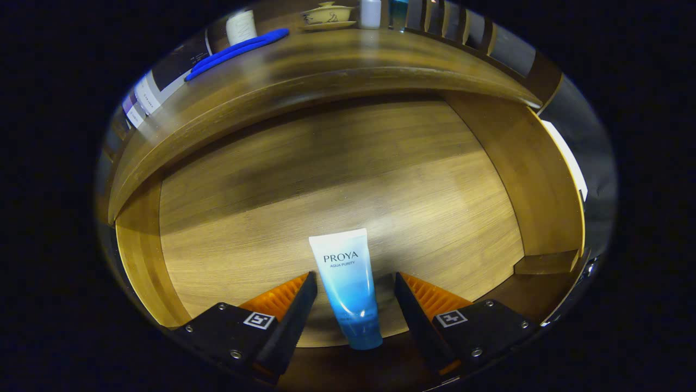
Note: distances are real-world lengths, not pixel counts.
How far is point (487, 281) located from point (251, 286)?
0.831ft

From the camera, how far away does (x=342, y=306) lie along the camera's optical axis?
0.382 feet

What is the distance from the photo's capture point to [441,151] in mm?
177

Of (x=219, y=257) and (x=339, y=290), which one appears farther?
(x=219, y=257)

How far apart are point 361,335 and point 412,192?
155 millimetres

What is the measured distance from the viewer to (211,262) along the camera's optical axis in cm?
14.7

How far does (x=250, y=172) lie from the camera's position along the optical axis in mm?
175

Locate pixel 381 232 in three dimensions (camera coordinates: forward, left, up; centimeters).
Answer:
(15.5, -2.6, -2.9)

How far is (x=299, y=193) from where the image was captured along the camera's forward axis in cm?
16.6

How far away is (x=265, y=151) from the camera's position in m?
0.182

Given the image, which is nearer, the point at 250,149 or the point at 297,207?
the point at 297,207

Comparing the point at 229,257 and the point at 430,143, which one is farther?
the point at 430,143

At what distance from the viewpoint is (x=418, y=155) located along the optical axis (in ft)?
0.573

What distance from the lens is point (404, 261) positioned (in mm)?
148

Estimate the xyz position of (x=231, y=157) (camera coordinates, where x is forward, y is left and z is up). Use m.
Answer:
(0.183, 0.155, 0.067)

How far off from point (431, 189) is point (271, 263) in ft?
0.578

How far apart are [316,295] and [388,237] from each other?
0.296ft

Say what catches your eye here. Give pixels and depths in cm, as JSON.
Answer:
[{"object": "open wooden drawer", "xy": [337, 179], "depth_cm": 16.9}, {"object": "blue-and-white cosmetic tube", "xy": [348, 286], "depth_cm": 12.2}]
